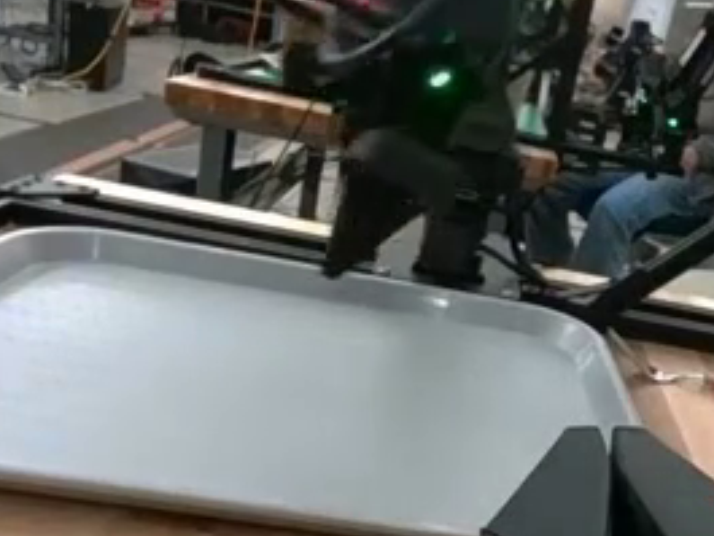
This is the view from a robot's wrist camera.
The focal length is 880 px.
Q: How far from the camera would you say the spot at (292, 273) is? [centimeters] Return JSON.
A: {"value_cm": 69.0}
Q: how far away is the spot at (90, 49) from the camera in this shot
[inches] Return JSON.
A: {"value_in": 218.7}
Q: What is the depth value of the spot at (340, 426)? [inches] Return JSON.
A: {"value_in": 20.1}
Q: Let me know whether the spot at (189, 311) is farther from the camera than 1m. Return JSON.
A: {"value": false}
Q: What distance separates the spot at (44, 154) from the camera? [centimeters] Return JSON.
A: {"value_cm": 414.2}
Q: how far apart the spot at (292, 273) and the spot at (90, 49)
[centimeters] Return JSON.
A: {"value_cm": 522.8}
